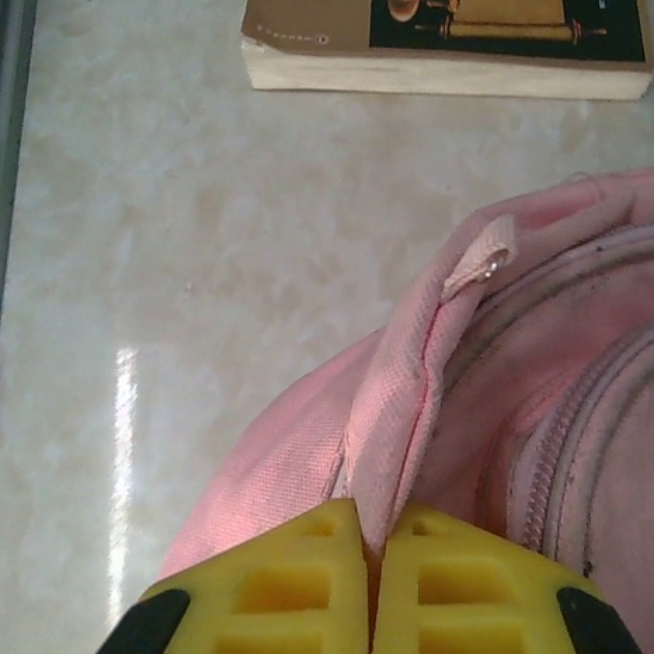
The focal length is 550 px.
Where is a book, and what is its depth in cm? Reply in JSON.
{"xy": [571, 39], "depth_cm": 28.1}
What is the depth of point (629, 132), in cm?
28.4
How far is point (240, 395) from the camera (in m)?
0.243
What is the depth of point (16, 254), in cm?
26.6
